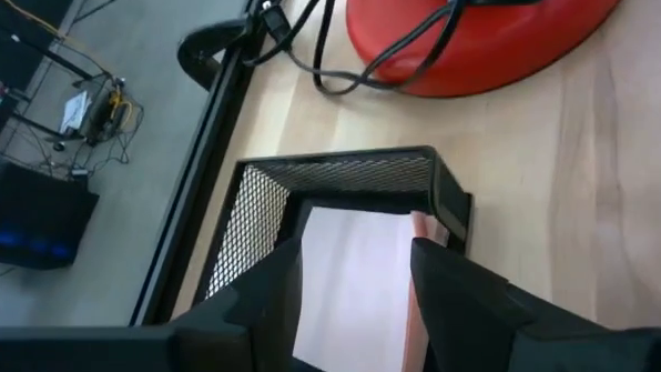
### What distance separates point (169, 132) from point (650, 166) (cm)? Round it. Spell it out.
Two hundred nineteen centimetres.

### Can you tell me which is farther away, point (169, 132) or point (308, 362)?
Point (169, 132).

### Let me know the depth of point (166, 27). Use cm. Round it. Spell it out.
Two hundred sixty-two centimetres.

